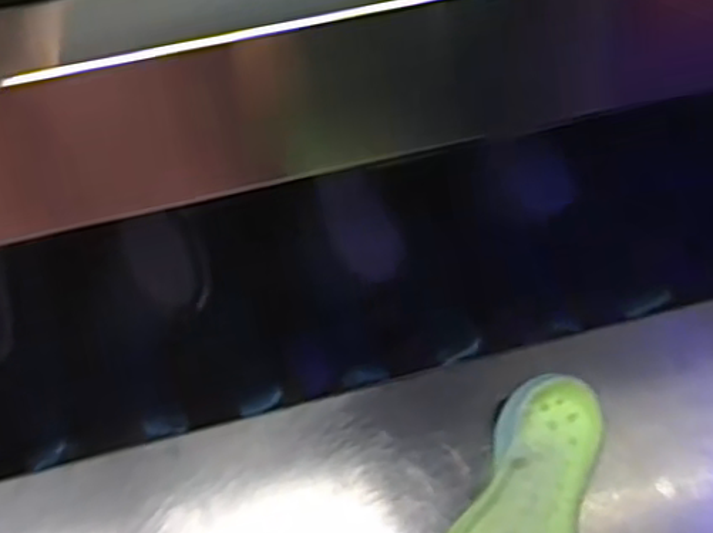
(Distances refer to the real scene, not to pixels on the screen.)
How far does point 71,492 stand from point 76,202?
0.878 feet

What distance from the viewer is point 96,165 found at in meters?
0.74

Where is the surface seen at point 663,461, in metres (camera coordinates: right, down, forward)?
(0.247, 0.160, 0.696)

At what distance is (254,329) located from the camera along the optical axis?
797mm

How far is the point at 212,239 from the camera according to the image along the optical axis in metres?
0.79

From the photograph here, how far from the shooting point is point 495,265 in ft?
2.74

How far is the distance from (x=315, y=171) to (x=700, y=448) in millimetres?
411

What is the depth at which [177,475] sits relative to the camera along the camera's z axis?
647mm

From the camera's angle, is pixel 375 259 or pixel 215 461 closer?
pixel 215 461

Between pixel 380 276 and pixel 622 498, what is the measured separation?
0.955 feet

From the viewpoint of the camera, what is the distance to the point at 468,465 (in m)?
0.68

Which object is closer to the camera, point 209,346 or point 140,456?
point 140,456

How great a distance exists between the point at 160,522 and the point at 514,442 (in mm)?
285

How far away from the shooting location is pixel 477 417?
2.288ft

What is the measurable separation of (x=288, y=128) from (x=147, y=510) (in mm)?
366

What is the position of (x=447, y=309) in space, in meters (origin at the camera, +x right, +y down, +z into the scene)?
(0.086, 0.042, 0.806)

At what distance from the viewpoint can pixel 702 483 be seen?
69.1 cm

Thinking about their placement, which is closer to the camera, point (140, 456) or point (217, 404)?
point (140, 456)

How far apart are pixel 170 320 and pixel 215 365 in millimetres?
62

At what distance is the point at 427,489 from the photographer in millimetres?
667

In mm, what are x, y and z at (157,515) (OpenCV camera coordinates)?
(-157, 197, 627)
